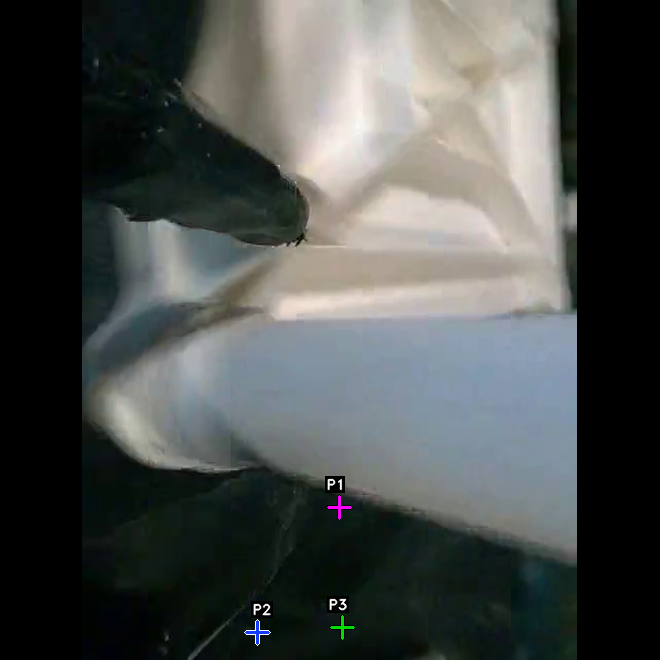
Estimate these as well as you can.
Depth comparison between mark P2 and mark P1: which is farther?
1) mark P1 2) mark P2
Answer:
1)
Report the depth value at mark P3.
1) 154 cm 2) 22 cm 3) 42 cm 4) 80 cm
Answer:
2)
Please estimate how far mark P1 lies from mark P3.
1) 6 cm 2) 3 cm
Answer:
1)
